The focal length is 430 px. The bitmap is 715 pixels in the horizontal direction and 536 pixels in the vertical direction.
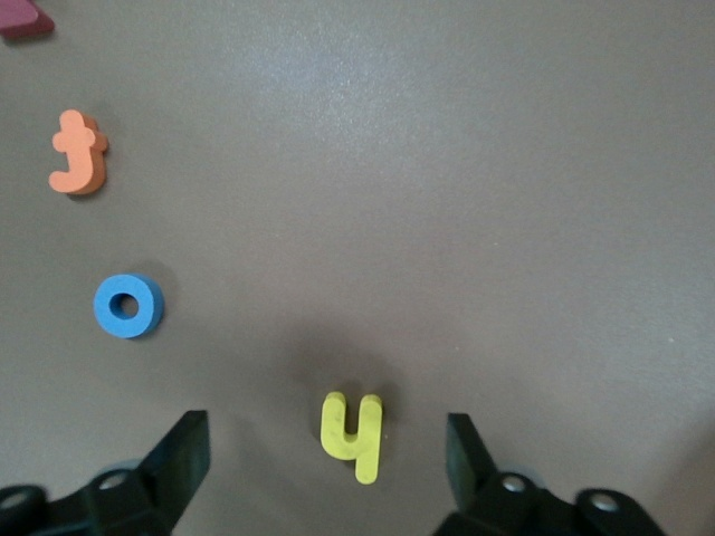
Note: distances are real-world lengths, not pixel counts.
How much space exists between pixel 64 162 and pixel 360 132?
0.394ft

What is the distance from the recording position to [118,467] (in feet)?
0.57

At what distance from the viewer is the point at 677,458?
0.556ft

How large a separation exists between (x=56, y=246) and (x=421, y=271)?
149mm

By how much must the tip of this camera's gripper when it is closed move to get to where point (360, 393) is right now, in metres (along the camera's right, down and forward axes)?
(0.011, -0.010, 0.010)

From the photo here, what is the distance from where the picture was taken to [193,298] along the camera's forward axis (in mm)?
174

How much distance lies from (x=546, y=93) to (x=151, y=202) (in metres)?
0.16

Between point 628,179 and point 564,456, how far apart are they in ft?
0.37

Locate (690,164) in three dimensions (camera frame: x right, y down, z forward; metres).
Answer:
(0.127, -0.040, 0.164)

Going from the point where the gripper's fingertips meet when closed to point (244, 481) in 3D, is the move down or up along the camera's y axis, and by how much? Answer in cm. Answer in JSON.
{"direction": "down", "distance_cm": 2.8}

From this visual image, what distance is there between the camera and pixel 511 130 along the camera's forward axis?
6.54 inches

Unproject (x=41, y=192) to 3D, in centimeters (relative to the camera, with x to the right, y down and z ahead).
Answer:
(-13.0, -3.1, 17.4)

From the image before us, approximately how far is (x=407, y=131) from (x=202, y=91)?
0.08 meters

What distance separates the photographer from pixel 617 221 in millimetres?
166

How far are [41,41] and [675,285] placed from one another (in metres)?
0.27

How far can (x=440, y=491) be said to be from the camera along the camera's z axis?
6.89 inches

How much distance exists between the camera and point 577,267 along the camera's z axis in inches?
6.61

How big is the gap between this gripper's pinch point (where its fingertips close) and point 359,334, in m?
0.04

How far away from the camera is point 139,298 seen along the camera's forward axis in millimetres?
167

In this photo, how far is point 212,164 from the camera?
171mm

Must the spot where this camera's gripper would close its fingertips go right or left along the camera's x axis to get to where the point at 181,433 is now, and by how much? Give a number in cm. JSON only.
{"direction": "left", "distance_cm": 4.4}

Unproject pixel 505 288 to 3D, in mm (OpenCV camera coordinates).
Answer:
(57, 7, 169)
